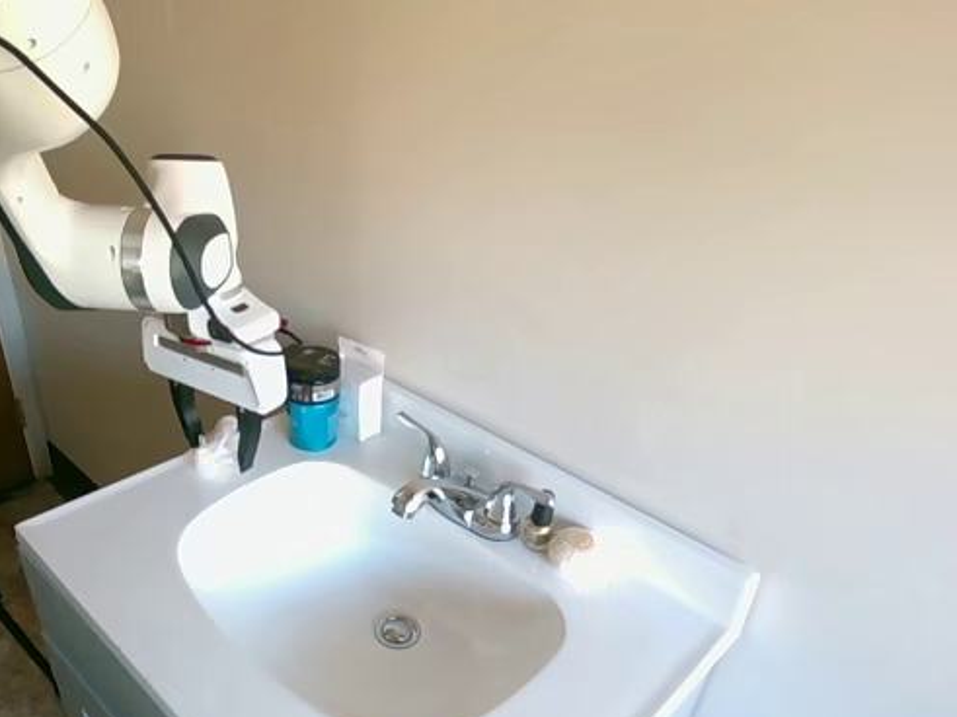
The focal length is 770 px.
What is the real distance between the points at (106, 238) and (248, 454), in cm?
30.0
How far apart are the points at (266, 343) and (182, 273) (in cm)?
14.7
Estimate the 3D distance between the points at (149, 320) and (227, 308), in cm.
13.1
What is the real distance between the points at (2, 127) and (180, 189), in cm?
20.9
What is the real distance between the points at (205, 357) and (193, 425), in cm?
11.9
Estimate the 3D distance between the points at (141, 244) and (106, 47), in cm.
19.4
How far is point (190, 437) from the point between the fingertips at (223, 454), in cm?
4.8
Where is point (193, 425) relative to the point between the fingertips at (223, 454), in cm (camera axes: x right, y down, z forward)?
-3.5, -3.5, 0.1
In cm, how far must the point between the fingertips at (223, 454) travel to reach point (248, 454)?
5.6
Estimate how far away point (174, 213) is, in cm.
67.9
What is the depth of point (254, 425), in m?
0.870
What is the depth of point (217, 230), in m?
0.700
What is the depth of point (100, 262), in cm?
67.4
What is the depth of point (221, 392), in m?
0.846
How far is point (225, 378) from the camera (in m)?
0.832
